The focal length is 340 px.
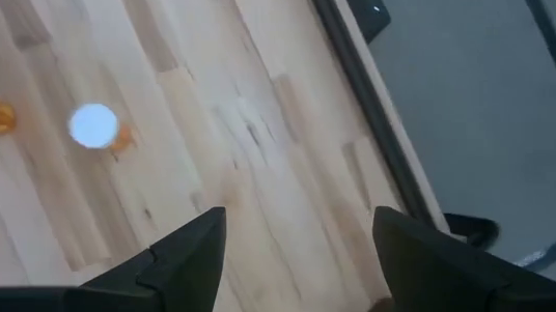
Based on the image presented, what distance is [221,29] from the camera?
42.6 cm

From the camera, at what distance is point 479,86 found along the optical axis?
1469 mm

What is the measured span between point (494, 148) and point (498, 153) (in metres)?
0.029

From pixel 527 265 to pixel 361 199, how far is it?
142.8 centimetres

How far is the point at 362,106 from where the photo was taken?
1.457 feet

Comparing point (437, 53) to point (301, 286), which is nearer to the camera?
point (301, 286)

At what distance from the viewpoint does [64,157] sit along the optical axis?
380 millimetres

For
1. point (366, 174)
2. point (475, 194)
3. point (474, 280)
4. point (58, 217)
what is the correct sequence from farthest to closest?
point (475, 194)
point (366, 174)
point (58, 217)
point (474, 280)

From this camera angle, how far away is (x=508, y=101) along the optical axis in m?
1.490

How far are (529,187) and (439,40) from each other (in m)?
0.740

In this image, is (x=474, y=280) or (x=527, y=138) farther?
(x=527, y=138)

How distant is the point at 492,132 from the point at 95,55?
5.103 feet

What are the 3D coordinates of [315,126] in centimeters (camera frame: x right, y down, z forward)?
(4.8, -3.7, 43.7)

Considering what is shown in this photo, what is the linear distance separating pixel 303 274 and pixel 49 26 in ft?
1.403

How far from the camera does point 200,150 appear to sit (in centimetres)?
40.8

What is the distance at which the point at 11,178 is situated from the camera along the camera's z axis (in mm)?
367

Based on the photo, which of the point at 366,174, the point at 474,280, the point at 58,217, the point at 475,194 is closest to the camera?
the point at 474,280

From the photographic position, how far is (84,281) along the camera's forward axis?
1.219 ft

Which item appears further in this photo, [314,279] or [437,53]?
[437,53]

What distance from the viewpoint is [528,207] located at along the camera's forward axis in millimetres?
1457

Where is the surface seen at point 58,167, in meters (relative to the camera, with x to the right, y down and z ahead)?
(-0.253, 0.013, 0.377)

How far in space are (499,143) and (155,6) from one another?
152.5 cm

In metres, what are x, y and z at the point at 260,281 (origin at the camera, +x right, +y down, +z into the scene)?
(-0.021, 0.153, 0.407)
